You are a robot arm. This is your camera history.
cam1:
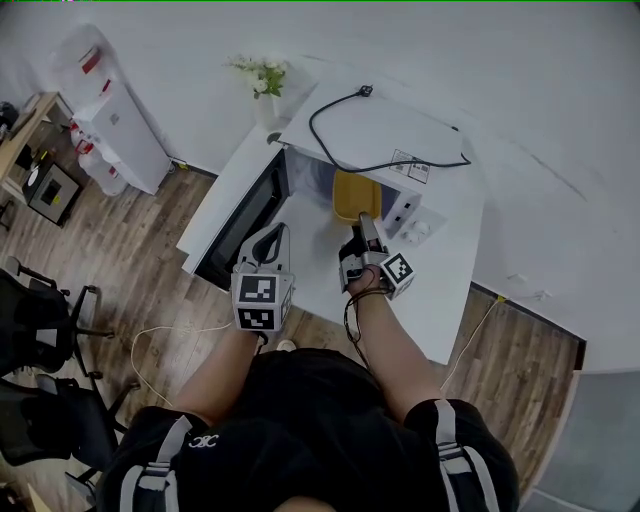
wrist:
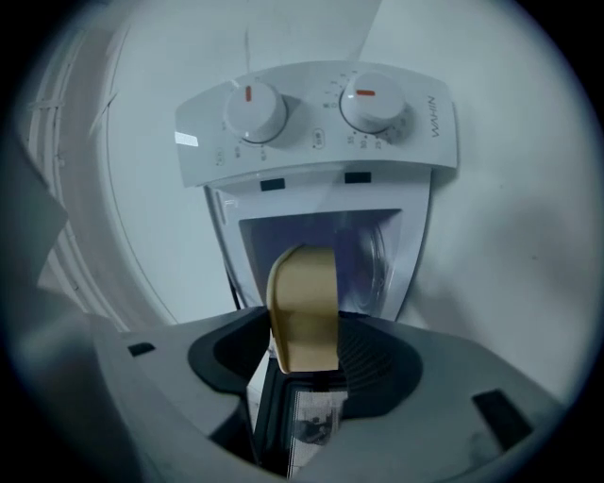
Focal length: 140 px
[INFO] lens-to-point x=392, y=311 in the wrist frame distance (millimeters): 220
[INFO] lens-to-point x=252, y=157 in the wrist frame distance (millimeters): 99
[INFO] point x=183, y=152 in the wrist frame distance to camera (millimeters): 103
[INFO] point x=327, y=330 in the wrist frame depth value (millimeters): 87
